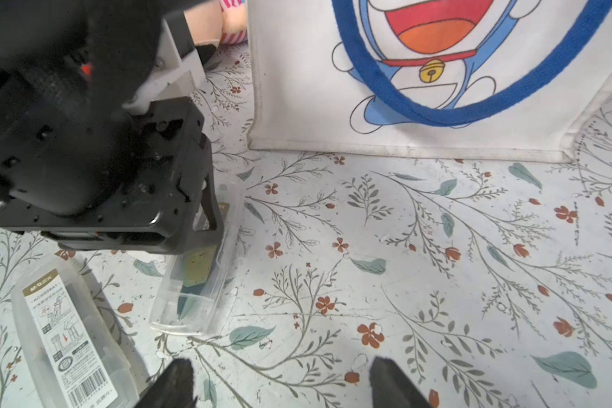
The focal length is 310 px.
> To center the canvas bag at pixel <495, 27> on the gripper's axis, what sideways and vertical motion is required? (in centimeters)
Right: 16.2 centimeters and up: 9.2 centimeters.
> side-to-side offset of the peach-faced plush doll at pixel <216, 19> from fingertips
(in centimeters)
Left: 8.5 centimeters.
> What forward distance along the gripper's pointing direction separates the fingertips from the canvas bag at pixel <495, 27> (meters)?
~0.209 meters.
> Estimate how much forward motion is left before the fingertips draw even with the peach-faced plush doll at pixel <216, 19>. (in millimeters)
~376 millimeters.
